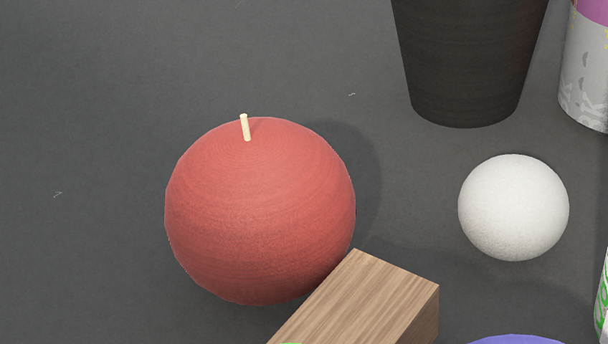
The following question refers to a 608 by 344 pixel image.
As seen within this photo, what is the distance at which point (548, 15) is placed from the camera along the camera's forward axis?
453mm

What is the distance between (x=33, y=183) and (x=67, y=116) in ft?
0.201

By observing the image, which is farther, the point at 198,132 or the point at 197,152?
the point at 198,132

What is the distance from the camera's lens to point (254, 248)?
244mm

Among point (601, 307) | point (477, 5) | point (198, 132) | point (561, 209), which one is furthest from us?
point (198, 132)

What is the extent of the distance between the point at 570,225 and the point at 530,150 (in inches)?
2.15

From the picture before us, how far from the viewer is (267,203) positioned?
24.3 cm

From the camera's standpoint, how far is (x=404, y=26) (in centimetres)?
34.4

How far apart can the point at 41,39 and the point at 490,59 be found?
0.320m

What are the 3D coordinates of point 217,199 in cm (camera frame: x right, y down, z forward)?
(-3.0, 1.0, 24.5)

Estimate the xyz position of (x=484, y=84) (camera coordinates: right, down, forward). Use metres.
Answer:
(0.087, -0.042, 0.345)

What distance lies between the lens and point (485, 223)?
270 millimetres

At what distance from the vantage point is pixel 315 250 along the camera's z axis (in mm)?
251

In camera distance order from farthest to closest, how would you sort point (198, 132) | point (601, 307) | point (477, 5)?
point (198, 132) → point (477, 5) → point (601, 307)

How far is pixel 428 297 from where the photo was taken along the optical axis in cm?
24.5

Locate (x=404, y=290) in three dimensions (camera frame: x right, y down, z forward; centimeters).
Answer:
(3.5, 4.1, 24.9)

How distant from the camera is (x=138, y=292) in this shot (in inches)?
11.76

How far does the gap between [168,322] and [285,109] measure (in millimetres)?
155

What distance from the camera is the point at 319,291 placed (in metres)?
0.252

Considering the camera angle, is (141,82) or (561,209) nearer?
(561,209)

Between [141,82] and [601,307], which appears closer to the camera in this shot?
[601,307]

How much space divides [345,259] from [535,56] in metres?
0.217

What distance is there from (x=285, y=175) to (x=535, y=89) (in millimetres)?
199
